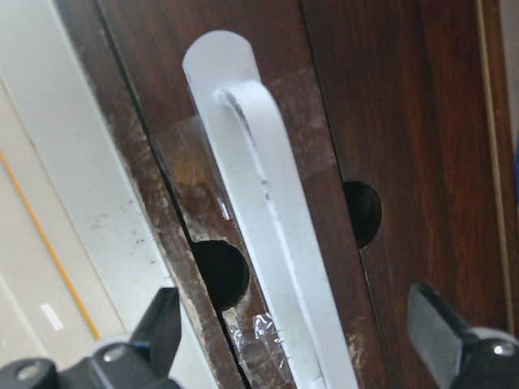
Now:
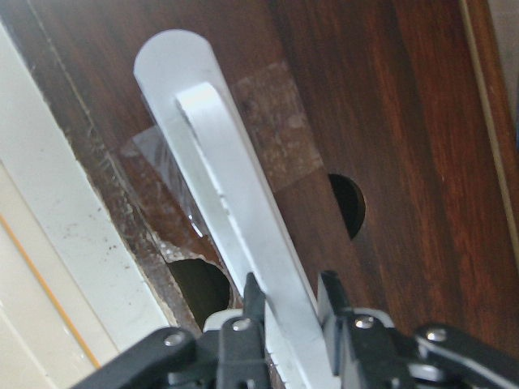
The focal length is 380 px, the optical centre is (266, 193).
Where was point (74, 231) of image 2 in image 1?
[102, 222]
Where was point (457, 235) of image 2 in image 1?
[457, 245]
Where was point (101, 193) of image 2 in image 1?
[138, 184]
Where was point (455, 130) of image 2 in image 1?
[464, 148]
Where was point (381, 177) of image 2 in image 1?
[398, 187]
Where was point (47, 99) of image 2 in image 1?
[93, 83]
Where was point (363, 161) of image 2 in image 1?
[384, 170]
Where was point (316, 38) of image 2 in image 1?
[354, 50]
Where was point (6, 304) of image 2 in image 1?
[21, 296]
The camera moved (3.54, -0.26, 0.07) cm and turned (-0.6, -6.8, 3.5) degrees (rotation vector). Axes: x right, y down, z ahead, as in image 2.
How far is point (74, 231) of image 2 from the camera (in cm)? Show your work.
In image 1: (102, 222)
Lens distortion: small
With the camera's turn undone = (102, 222) rotated by (0.6, 6.8, -3.5) degrees = (155, 225)
Parallax in x = 155 - 74 = 81 px
Pixels from centre = 155 - 266 = -111 px
Depth = (focal length × move right - pixels from centre × move ahead) / parallax = (380 × 3.54 - (-111) × 0.07) / 81 = (1345.2 - (-7.77)) / 81 = 1352.97 / 81 = 16.7 cm
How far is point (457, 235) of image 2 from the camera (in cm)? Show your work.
In image 1: (457, 245)
Lens distortion: small
With the camera's turn undone = (457, 245) rotated by (0.6, 6.8, -3.5) degrees = (520, 231)
Parallax in x = 520 - 457 = 63 px
Pixels from centre = 520 - 266 = 254 px
Depth = (focal length × move right - pixels from centre × move ahead) / parallax = (380 × 3.54 - 254 × 0.07) / 63 = (1345.2 - 17.78) / 63 = 1327.42 / 63 = 21.1 cm
